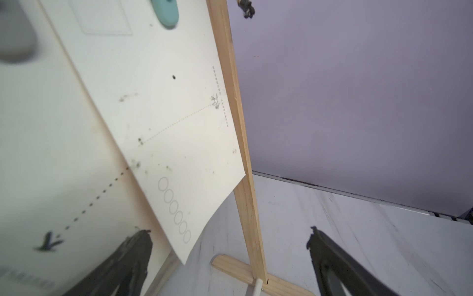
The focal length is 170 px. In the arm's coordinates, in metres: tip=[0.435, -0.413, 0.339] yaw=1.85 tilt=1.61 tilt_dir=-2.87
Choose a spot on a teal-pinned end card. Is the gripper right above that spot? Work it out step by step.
Teal-pinned end card: at (163, 114)
Where the gripper would land: below the picture
Gap right in the picture ~ -0.033 m
Gap up in the picture ~ 0.034 m
Picture right, in the arm's axes = (cos(yaw), sin(yaw)) = (cos(1.85), sin(1.85)) = (-0.276, 0.961)
Picture up, in the arm's axes = (-sin(yaw), cos(yaw)) = (-0.961, -0.276)
Move = gap right * picture right + gap up * picture up = -0.033 * (-0.276, 0.961) + 0.034 * (-0.961, -0.276) = (-0.024, -0.041) m
Goal = tip + move = (0.435, -0.413) + (-0.024, -0.041) = (0.411, -0.454) m
Distance to move = sqrt((-0.024)**2 + (-0.041)**2) = 0.048 m
Lined up (within 0.02 m)? 0.048 >= 0.02, so no
